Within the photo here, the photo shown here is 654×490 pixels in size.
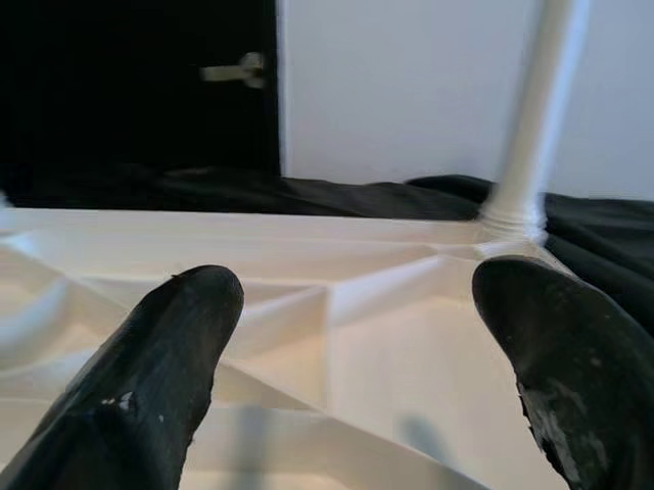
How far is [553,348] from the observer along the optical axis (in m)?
0.071

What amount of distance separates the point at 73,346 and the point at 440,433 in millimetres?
192

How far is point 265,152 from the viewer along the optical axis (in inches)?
31.58

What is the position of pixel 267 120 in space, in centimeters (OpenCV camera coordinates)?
(-11.7, -22.6, 78.9)

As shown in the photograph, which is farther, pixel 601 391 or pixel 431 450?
pixel 431 450

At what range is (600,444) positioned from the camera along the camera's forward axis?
0.204 ft

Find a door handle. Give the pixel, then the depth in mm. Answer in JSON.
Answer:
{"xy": [238, 72], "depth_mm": 775}

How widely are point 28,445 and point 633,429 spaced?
0.271 feet

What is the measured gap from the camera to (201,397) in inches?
3.10

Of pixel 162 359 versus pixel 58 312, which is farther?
pixel 58 312

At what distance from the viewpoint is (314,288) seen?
24.9cm

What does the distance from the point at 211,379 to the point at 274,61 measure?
0.760 m

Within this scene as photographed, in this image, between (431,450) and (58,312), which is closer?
(431,450)

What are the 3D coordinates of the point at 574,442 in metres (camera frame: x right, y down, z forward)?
(0.040, 0.033, 0.067)

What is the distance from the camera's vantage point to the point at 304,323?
23.3 cm

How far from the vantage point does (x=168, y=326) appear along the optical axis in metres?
0.068

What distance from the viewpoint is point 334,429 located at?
165 millimetres

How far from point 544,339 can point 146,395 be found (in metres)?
0.067
